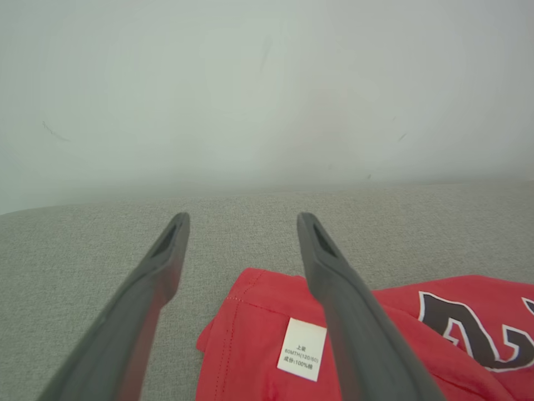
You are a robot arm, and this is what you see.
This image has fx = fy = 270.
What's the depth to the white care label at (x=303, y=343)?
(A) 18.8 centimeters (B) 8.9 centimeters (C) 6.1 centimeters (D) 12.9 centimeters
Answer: A
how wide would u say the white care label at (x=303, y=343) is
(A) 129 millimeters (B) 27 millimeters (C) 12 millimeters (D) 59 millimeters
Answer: B
